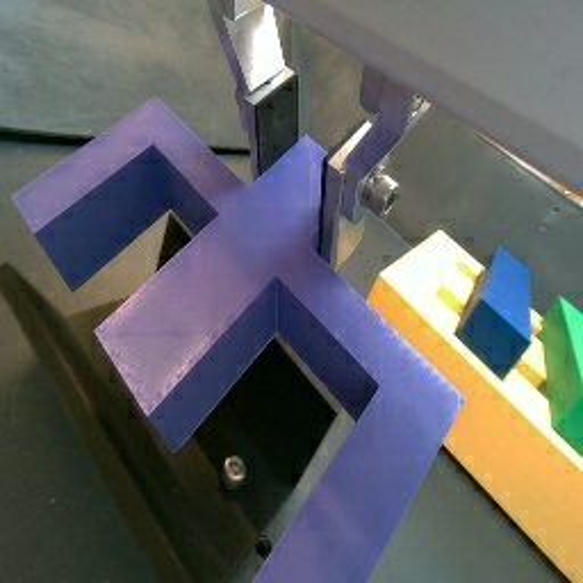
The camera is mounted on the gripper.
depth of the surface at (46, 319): 13.6 cm.
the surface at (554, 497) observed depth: 22.1 cm.
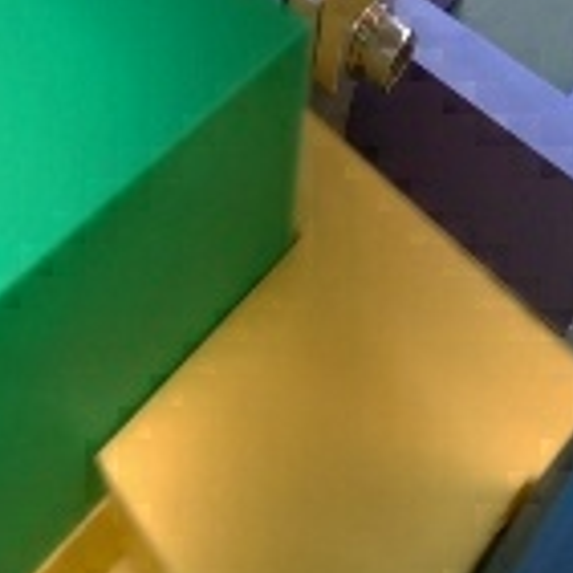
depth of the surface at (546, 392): 7.7 cm.
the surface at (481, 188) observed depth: 14.2 cm.
